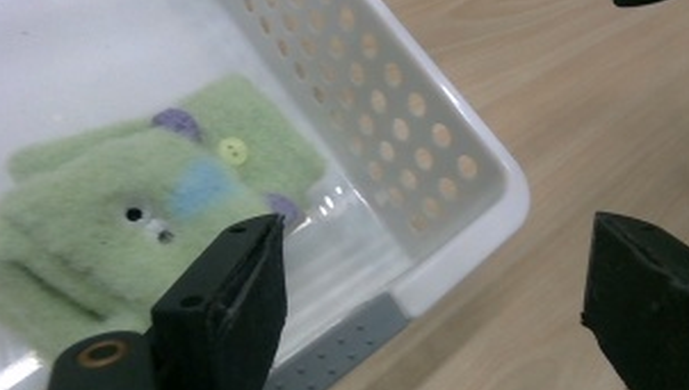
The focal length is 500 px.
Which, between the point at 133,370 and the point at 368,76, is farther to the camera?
the point at 368,76

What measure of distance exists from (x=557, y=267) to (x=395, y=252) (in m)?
0.091

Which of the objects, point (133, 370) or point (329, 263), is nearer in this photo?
point (133, 370)

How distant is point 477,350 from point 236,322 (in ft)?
0.559

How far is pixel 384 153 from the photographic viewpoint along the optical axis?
21.2cm

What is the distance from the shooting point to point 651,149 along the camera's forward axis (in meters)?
0.312

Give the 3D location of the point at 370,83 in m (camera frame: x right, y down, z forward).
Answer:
(0.011, -0.044, 0.198)

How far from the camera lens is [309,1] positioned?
8.25 inches

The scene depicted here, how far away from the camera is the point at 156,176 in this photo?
163 mm

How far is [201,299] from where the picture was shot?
7.0 cm

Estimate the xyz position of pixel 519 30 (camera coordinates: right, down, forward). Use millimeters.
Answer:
(120, -113, 331)

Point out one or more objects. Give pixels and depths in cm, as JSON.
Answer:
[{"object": "white basket", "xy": [452, 165], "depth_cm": 17.9}]

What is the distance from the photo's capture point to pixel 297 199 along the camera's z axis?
0.663 ft

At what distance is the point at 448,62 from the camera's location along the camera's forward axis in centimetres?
29.9

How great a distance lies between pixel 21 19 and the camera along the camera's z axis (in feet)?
0.782

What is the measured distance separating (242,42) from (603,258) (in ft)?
0.735

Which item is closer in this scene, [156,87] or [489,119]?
[156,87]

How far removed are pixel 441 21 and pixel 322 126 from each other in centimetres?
12.9
